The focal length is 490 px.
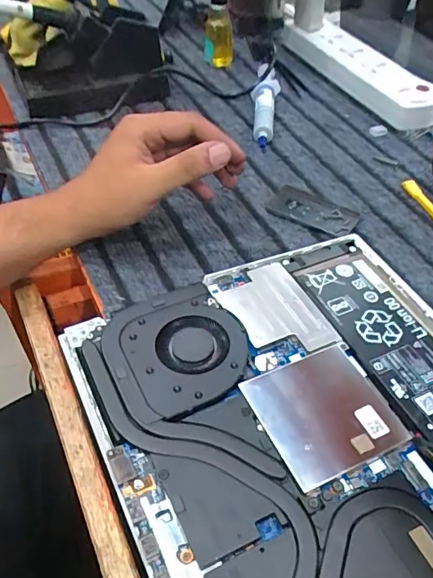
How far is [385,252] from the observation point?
0.435 meters

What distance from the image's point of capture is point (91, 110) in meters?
0.569

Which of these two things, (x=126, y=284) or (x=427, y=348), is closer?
(x=427, y=348)

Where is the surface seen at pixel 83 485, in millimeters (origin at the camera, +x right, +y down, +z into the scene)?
(-79, 118, 286)

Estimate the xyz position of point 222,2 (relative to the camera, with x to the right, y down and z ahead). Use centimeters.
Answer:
(0.8, -35.3, 65.4)

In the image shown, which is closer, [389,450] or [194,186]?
[389,450]

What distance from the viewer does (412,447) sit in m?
0.279

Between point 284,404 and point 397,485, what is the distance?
3.04 inches

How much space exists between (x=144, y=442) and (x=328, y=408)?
112mm

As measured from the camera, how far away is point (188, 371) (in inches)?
12.37

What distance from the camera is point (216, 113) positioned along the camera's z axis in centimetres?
61.9

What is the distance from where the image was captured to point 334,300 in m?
0.361

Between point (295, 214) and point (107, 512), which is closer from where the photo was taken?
point (107, 512)

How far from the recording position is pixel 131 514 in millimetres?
254

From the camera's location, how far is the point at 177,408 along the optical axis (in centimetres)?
29.3

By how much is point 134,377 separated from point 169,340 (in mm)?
35

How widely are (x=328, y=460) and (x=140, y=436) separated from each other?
10.9 centimetres

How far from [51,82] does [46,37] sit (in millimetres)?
49

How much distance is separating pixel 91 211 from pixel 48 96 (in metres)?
0.284

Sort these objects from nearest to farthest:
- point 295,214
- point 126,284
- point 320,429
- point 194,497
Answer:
1. point 194,497
2. point 320,429
3. point 126,284
4. point 295,214

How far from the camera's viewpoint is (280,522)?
9.77 inches

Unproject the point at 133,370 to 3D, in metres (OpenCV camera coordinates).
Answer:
(-0.053, 0.053, 0.313)

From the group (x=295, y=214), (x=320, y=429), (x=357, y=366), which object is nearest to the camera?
(x=320, y=429)
